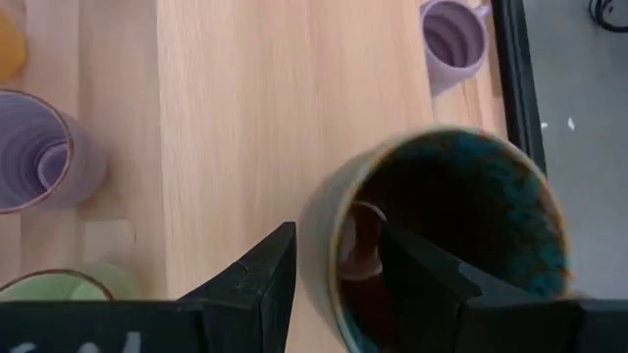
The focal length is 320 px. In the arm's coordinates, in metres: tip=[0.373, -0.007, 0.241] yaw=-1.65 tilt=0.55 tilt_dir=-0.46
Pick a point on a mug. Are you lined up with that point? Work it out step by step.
Mug: pixel (452, 23)
Going straight down, the gripper lands at: (292, 231)
Gap right in the image ≈ 0.176 m
Gap up in the image ≈ 0.216 m
Image right, in the arm's axes = (cos(yaw), sin(yaw)) = (cos(-1.65), sin(-1.65)) = (-0.079, -0.997)
Image up, in the arm's axes = (-sin(yaw), cos(yaw)) = (0.997, -0.079)
Move = gap right × image right + gap up × image up = 0.176 × (-0.079, -0.997) + 0.216 × (0.997, -0.079) = (0.201, -0.193) m
New position = tip + move = (0.373, -0.007) + (0.201, -0.193) = (0.574, -0.200) m
Distance to move = √(0.201² + (-0.193)²) = 0.279 m
Lined up (within 0.02 m)? 0.279 ≥ 0.02, so no
